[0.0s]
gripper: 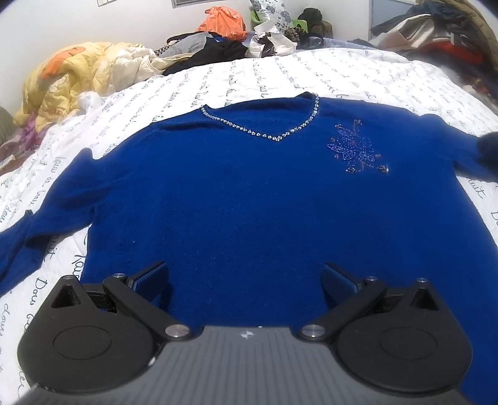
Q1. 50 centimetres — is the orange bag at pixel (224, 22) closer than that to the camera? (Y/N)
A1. N

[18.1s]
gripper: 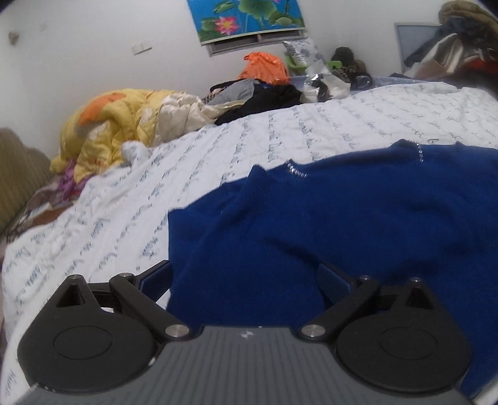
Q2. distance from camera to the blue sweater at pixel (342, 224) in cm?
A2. 17.6

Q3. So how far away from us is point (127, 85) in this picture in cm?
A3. 161.5

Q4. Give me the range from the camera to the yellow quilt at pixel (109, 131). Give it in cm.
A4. 65.7

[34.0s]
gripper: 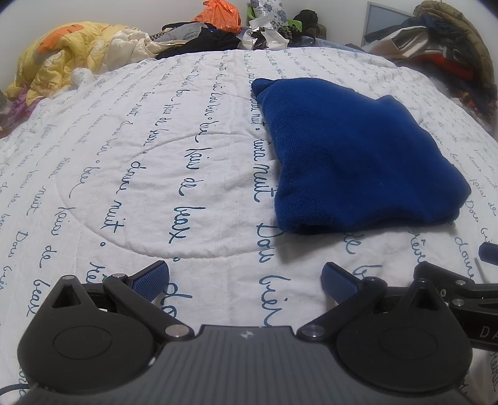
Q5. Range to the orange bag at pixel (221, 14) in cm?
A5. 109.1

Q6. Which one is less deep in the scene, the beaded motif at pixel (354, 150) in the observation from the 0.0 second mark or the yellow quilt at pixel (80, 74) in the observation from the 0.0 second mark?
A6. beaded motif

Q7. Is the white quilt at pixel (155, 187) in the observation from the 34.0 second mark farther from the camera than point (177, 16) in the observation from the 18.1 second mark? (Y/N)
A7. N

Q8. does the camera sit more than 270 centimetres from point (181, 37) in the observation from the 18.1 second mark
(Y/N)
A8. N

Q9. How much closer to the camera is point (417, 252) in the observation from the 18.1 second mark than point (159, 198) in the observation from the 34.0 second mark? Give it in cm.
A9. 6.5

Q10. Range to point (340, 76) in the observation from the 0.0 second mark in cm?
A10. 43.5

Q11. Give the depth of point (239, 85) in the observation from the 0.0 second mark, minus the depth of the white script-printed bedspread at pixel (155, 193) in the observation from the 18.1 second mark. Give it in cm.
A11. 6.8

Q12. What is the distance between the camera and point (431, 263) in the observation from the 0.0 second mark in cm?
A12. 13.4

